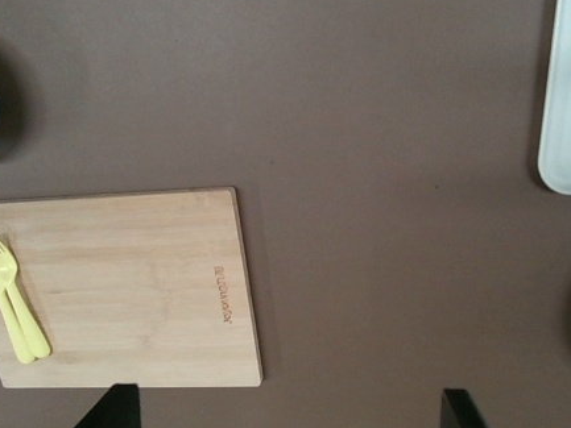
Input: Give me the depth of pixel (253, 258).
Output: About 56.1cm.
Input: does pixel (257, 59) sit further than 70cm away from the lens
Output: No
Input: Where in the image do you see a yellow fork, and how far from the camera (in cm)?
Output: (25, 318), 60.7cm
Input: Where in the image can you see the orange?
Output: I can't answer that: there isn't an orange in the photo.
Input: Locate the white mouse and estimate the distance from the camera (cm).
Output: I don't see any white mouse in this image.
